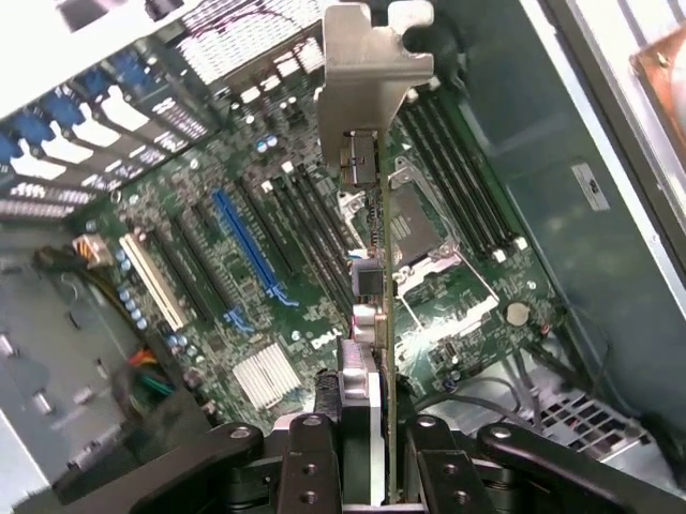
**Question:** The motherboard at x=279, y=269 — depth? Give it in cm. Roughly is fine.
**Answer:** 35 cm.

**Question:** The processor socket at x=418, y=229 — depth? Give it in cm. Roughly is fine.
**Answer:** 35 cm.

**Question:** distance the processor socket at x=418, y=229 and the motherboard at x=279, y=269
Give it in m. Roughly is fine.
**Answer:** 0.12 m.

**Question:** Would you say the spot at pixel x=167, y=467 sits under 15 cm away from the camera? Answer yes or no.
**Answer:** Yes.

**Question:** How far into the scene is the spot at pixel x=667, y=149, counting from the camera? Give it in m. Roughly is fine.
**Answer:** 0.38 m.

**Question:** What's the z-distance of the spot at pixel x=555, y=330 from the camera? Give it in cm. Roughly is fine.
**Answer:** 37 cm.

